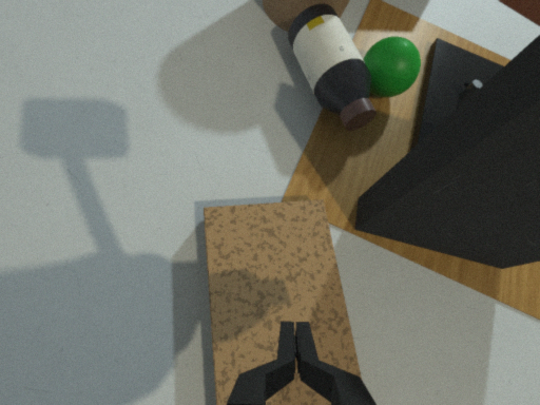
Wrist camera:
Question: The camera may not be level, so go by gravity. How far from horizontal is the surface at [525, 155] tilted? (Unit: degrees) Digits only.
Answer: 90

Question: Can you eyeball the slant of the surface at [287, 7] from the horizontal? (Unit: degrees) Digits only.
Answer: 84

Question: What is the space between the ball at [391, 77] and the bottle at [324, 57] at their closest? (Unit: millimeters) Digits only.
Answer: 5

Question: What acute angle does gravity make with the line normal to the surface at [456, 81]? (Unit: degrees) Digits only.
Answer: 0

